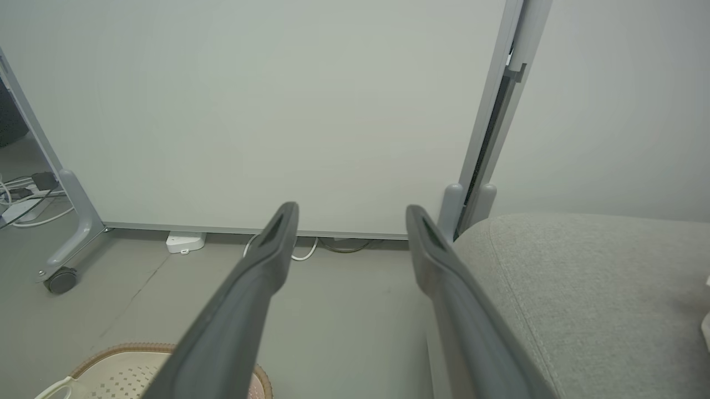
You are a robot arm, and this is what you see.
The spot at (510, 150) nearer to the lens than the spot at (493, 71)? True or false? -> false
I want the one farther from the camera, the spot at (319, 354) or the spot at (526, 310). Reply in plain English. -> The spot at (319, 354) is further away.
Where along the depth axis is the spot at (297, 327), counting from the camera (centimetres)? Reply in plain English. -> The depth is 57.9 centimetres.
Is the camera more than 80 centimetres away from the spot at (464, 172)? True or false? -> false
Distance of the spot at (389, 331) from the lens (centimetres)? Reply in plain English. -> 57.8 centimetres from the camera.
